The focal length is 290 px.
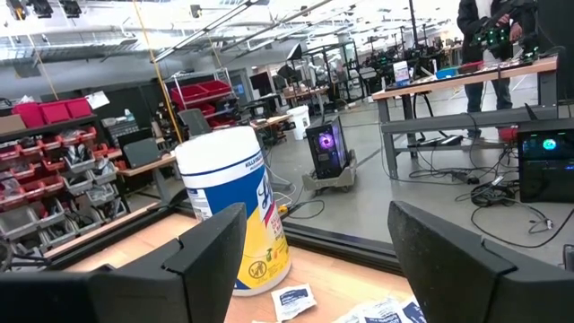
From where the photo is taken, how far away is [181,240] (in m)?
0.073

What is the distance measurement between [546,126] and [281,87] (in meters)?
3.517

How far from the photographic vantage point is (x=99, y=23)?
332.3cm

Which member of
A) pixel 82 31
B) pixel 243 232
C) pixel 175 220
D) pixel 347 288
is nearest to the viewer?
pixel 243 232

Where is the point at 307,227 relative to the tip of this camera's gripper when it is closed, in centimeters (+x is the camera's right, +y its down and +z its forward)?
(2.3, 9.3, 39.4)

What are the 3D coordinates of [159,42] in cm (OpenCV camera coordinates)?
(-177.8, -166.6, 399.9)

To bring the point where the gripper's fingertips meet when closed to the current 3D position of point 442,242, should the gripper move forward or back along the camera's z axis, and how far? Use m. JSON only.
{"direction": "back", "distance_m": 0.035}

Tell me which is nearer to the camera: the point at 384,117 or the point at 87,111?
the point at 87,111

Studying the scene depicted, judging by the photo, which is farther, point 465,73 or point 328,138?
point 328,138

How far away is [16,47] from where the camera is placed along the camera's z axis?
310.1cm

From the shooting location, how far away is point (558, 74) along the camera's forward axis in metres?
1.739

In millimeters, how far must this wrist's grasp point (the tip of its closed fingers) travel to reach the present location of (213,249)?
47

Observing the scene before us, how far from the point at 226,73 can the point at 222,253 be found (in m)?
4.736

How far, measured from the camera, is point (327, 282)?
0.390 m

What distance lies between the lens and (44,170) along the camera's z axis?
1663mm

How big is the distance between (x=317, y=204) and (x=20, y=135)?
80.49 inches

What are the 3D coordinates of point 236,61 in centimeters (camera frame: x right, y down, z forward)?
(-83.0, -164.4, 470.4)

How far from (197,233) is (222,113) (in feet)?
12.626

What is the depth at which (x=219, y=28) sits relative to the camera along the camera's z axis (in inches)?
176.91

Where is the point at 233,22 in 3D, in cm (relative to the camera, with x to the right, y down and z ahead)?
(-84.3, -218.8, 452.1)

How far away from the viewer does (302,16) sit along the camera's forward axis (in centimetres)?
483.1

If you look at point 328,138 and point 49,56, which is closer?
point 328,138

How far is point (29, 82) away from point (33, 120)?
2491 millimetres

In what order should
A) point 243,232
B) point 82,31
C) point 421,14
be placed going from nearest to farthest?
point 243,232 → point 82,31 → point 421,14

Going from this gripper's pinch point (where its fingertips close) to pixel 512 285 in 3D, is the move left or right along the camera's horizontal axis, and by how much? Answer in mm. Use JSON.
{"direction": "right", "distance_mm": 32}

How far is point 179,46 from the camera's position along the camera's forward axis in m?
4.198

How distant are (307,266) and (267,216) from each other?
11.3 centimetres
